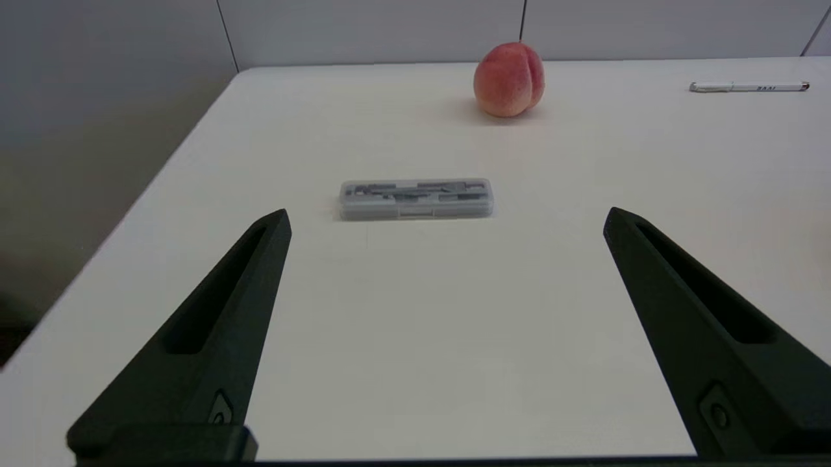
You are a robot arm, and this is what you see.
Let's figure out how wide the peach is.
2.9 in.
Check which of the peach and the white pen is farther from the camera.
The white pen.
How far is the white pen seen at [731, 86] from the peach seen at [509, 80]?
11.9 in.
